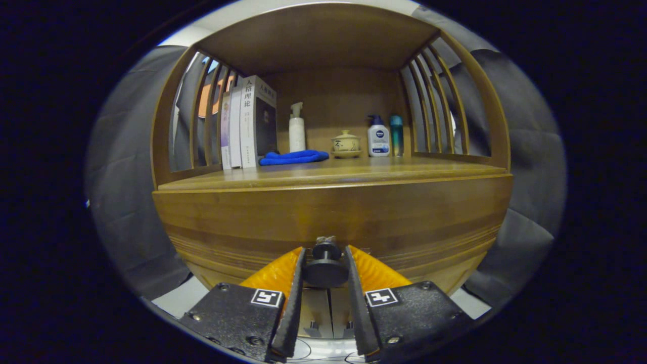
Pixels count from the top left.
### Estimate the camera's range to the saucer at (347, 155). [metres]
0.392

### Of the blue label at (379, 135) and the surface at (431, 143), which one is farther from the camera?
blue label at (379, 135)

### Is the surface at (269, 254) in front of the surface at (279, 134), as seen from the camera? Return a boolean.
True

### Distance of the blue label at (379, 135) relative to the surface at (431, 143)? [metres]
0.144

